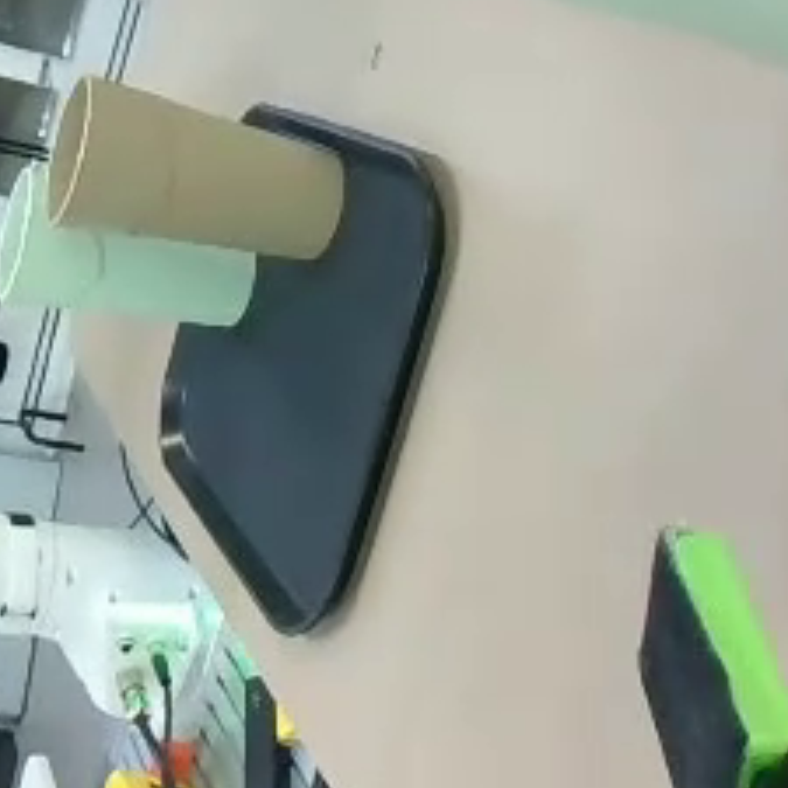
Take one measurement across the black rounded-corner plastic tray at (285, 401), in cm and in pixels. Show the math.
Real size ≈ 25.8 cm
Opposite edges: (235, 565), (363, 139)
Size in the image = √((363 − 235)² + (565 − 139)²) = 445 px
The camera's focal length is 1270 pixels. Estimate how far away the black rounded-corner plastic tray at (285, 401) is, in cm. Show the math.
Depth = focal length × real size ÷ size in the image = 1270 × 25.8 ÷ 445 = 73.6 cm
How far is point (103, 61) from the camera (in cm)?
446.0
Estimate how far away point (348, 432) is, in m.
0.64
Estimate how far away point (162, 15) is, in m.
1.22
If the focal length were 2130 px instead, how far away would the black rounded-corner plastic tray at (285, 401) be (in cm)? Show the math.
Depth = focal length × real size ÷ size in the image = 2130 × 25.8 ÷ 445 = 123.5 cm
